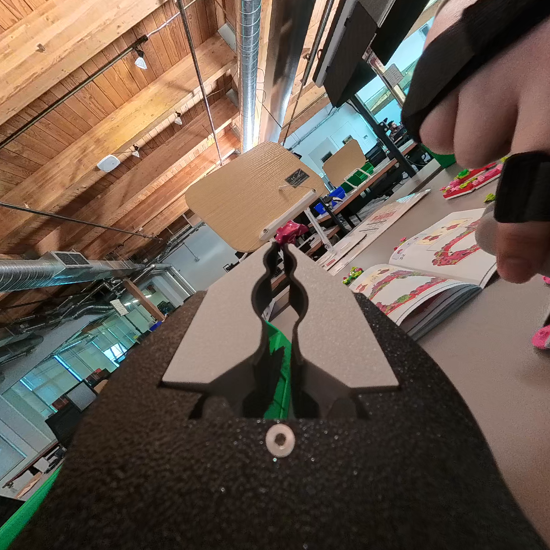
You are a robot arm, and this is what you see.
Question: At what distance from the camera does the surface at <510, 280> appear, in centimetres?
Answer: 11.5

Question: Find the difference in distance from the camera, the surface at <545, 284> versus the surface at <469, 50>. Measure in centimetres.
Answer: 7.6

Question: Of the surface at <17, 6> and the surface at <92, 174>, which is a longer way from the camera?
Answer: surface at <92, 174>

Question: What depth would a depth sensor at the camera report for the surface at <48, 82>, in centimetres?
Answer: 199.2

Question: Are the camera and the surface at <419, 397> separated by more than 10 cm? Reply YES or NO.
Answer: NO

